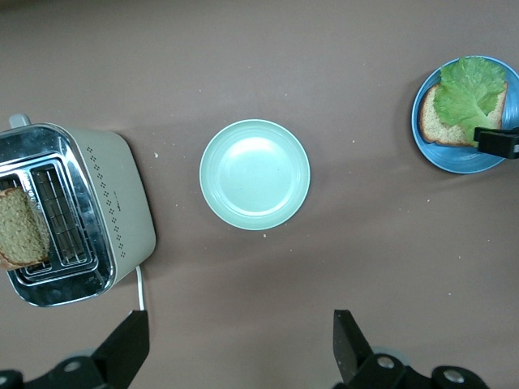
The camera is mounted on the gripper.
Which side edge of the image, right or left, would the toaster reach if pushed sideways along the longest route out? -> right
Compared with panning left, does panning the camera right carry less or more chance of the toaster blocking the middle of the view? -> less
